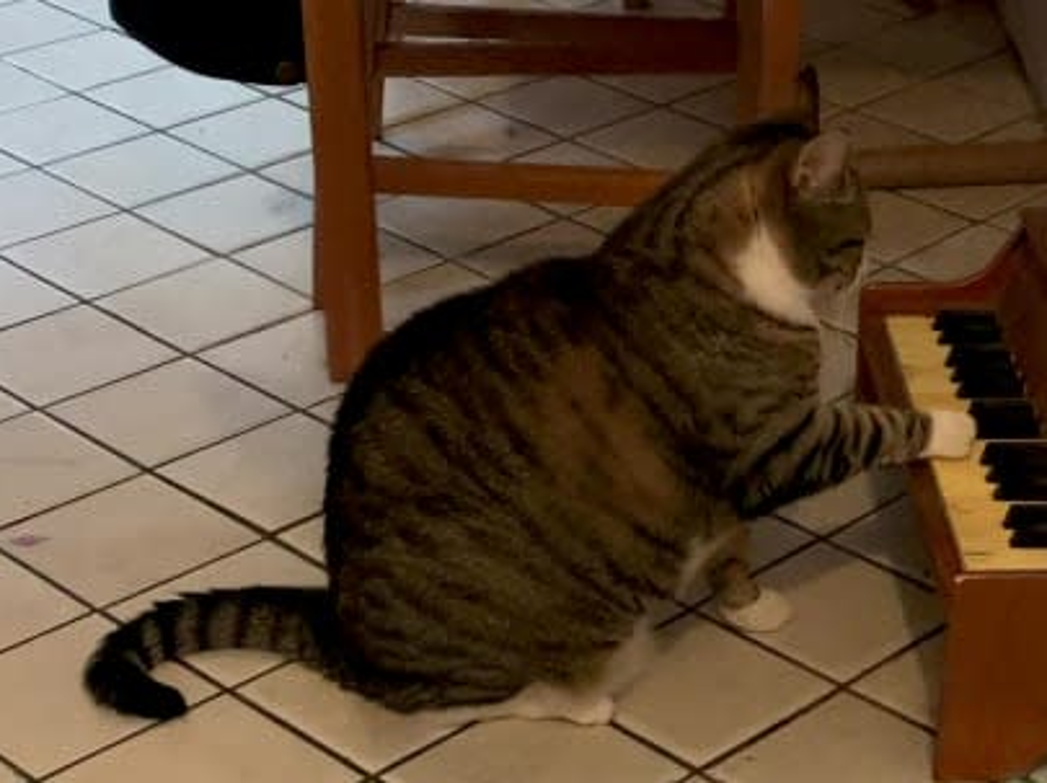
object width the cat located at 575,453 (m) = 0.3
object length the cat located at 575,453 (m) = 0.6
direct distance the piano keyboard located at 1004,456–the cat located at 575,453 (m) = 0.3
